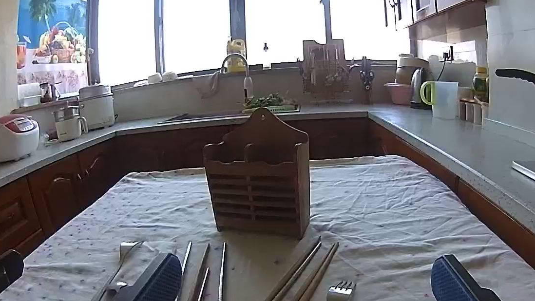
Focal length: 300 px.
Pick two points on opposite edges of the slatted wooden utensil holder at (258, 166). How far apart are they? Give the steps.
Physical size ≈ 19.0 cm
Opposite edges: (255, 111), (258, 232)
Size in pixels = √((258 − 255)² + (232 − 111)²) = 121 px
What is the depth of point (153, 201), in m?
0.590
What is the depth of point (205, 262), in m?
0.379
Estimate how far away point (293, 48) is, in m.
2.077
